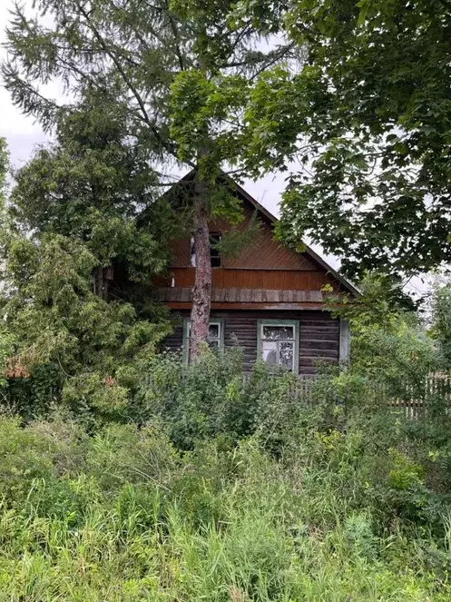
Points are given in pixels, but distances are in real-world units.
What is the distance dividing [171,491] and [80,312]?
259 inches

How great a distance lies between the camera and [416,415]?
550cm

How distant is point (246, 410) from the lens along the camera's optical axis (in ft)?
25.6

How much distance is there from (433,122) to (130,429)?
17.6ft

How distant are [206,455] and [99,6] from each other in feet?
34.5

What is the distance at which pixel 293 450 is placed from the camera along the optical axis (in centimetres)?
642

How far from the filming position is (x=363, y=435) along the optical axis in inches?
245

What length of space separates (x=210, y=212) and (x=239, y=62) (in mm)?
3772

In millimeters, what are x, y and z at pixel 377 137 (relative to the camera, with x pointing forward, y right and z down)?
(5981, 1942, -2090)

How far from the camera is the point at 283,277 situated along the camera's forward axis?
13.8 metres

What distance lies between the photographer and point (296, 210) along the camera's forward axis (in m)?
5.88

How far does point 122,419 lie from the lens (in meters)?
9.40

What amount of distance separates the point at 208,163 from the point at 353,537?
7.09 m

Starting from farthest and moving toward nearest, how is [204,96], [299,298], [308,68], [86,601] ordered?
[299,298]
[204,96]
[308,68]
[86,601]

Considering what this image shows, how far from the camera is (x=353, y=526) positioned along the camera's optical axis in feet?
12.8

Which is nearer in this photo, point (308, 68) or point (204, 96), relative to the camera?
point (308, 68)

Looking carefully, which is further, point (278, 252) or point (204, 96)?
point (278, 252)

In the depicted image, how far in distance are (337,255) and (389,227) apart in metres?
0.84

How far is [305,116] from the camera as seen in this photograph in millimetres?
6048

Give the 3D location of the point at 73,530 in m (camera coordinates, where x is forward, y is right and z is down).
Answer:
(3.96, -1.34, 2.02)

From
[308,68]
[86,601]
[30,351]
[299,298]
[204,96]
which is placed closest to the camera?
[86,601]

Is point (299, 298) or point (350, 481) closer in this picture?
point (350, 481)

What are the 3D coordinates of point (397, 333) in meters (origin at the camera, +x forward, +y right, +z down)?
(6.07, 2.26, 0.43)
